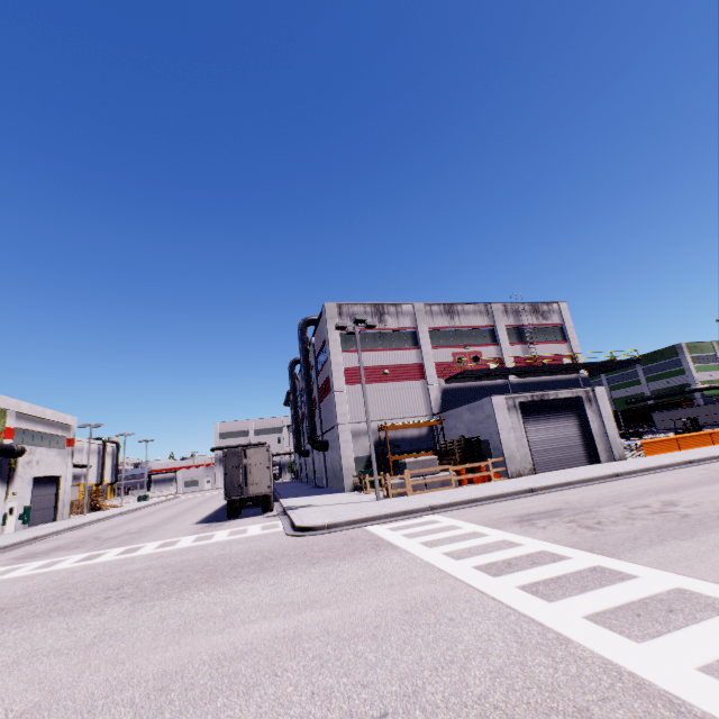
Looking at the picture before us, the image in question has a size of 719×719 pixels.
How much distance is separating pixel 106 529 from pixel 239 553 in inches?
757

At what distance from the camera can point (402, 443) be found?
2828 centimetres

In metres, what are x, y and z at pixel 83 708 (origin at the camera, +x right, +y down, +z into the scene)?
(-3.30, 4.17, 4.30)

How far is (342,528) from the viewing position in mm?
13305

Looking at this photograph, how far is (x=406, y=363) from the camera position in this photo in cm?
3038

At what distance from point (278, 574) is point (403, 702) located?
589cm

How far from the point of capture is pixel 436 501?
15656 mm

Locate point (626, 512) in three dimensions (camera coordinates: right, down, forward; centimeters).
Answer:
(773, 444, 1041)

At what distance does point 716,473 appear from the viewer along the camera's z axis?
15188 mm

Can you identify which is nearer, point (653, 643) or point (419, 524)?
point (653, 643)

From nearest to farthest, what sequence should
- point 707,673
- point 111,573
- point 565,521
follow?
point 707,673, point 565,521, point 111,573

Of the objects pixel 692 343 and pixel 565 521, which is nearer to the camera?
pixel 565 521

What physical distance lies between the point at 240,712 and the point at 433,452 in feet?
78.4

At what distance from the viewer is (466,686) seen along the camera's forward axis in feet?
12.5

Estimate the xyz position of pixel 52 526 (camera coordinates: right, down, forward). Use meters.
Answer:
(-25.79, 14.00, 30.17)

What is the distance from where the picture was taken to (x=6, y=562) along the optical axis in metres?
16.1

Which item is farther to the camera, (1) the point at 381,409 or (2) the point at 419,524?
(1) the point at 381,409

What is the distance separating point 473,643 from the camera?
4.62 meters

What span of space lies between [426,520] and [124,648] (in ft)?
31.8

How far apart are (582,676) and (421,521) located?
9.64 meters

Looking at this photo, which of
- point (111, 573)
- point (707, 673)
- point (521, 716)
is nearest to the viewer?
point (521, 716)

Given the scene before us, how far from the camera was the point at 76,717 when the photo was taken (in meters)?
4.14

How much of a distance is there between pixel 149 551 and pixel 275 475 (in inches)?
2676
